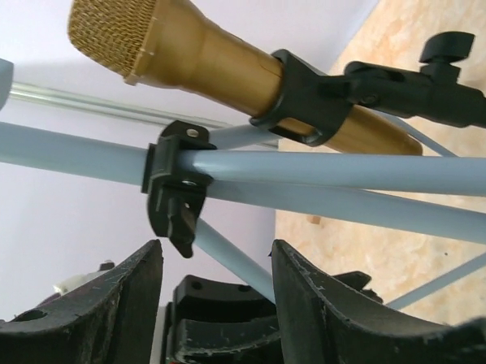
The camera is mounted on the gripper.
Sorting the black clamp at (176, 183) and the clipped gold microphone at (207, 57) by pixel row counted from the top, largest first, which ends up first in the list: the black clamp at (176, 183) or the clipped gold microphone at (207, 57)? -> The black clamp.
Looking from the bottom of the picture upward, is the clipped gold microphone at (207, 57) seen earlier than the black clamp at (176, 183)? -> No.
